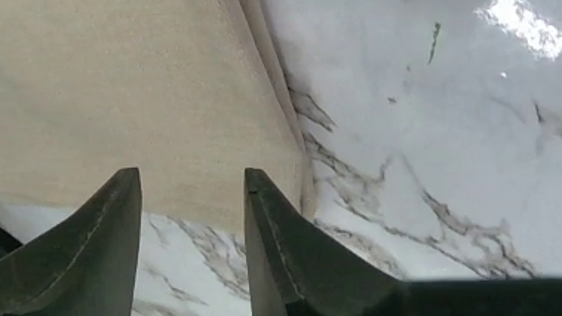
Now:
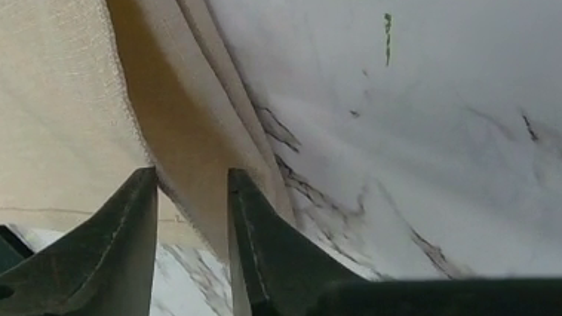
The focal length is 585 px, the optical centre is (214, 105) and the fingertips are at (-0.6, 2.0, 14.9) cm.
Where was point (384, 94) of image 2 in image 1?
[422, 85]
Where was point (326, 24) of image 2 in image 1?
[380, 28]
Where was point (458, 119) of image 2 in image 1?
[482, 106]
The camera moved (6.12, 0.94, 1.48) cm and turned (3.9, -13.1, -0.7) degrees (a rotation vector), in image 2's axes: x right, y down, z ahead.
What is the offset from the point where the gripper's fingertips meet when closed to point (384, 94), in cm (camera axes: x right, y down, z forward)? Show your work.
Match in image 1: (422, 85)
Lens distortion: small
With the camera's turn undone = (422, 85) rotated by (-3.9, 13.1, 0.7) degrees = (589, 129)
Parallax in x = 589 - 384 = 205 px
Pixels from centre = 589 - 214 = 375 px
Depth = (focal length * move right - pixels from centre * move ahead) / parallax = (585 * 6.12 - 375 * 1.48) / 205 = (3580.2 - 555) / 205 = 3025.2 / 205 = 14.8 cm
Right of the camera = (x - centre x) * depth / focal length = (384 - 214) * 14.8 / 585 = 4.3 cm
Down from the camera = (y - centre y) * depth / focal length = (94 - 105) * 14.8 / 585 = -0.3 cm
From the fingertips = (right, down, depth) - fingertips = (4.3, -0.3, 14.8) - (-0.6, 2.0, 14.9) = (4.9, -2.3, -0.1) cm
Is that point where the fingertips would close? no
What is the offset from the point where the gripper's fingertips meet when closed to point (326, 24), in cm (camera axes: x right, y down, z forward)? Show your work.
Match in image 1: (380, 28)
Lens distortion: small
With the camera's turn undone = (380, 28) rotated by (-3.9, 13.1, 0.7) degrees = (537, 66)
Parallax in x = 537 - 326 = 211 px
Pixels from centre = 537 - 214 = 323 px
Depth = (focal length * move right - pixels from centre * move ahead) / parallax = (585 * 6.12 - 323 * 1.48) / 211 = (3580.2 - 478.04) / 211 = 3102.16 / 211 = 14.7 cm
Right of the camera = (x - centre x) * depth / focal length = (326 - 214) * 14.7 / 585 = 2.8 cm
Down from the camera = (y - centre y) * depth / focal length = (24 - 105) * 14.7 / 585 = -2.0 cm
From the fingertips = (right, down, depth) - fingertips = (2.8, -2.0, 14.7) - (-0.6, 2.0, 14.9) = (3.4, -4.0, -0.2) cm
Is that point where the fingertips would close? no
